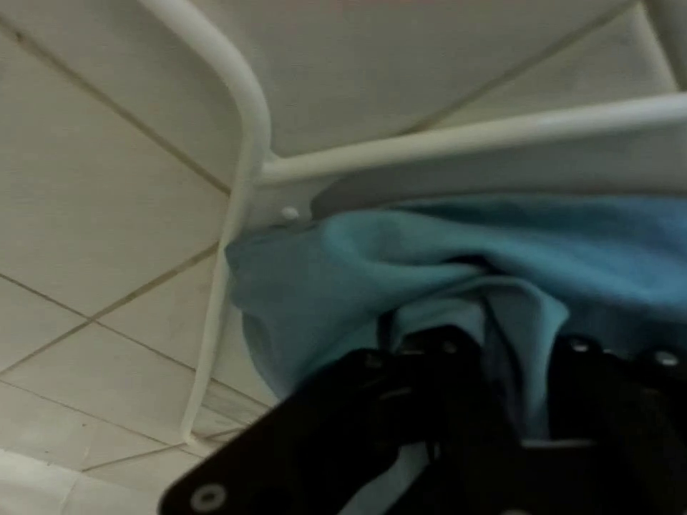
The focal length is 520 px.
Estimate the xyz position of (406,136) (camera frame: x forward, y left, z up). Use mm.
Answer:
(128, -16, 30)

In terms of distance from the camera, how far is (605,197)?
12.7 cm

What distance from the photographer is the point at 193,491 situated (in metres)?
0.09

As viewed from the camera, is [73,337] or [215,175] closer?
[215,175]

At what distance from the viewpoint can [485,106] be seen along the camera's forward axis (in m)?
0.12

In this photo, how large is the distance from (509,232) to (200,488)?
0.293ft

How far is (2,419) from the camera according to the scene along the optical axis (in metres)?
0.35

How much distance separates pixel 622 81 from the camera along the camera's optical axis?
0.11m

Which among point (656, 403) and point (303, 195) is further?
point (303, 195)

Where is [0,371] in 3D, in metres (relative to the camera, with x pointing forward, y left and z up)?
(0.293, 0.179, -0.060)

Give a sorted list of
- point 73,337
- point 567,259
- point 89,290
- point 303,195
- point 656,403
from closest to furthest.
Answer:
point 656,403 < point 567,259 < point 303,195 < point 89,290 < point 73,337

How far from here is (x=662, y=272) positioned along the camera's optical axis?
0.13 m

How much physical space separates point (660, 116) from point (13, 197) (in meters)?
0.19

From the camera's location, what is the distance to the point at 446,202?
137 millimetres

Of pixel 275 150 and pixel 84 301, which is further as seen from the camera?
pixel 84 301

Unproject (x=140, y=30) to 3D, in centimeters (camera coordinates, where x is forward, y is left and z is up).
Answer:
(12.1, 4.4, 5.0)

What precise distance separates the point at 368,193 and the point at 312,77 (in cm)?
3.7

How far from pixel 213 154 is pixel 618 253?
0.11m

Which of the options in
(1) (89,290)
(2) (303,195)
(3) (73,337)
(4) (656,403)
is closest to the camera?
(4) (656,403)

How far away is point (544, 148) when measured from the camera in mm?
123

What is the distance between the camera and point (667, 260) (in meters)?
0.13

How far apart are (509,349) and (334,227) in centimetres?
5.4

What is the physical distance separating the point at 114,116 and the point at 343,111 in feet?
0.20
